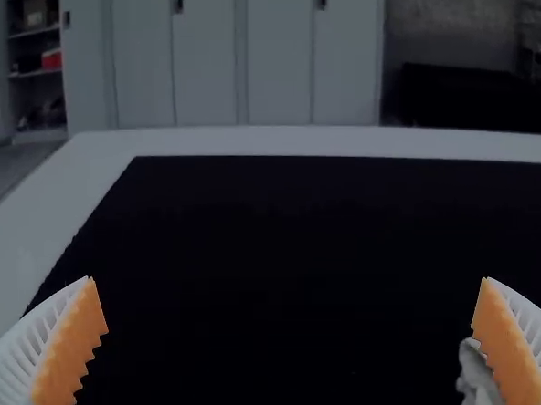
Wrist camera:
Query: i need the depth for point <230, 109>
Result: 3585 millimeters
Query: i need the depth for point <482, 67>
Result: 3825 millimeters
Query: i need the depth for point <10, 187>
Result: 2845 millimeters
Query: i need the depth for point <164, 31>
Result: 3346 millimeters
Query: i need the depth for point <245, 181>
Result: 770 millimeters
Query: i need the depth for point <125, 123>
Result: 3641 millimeters
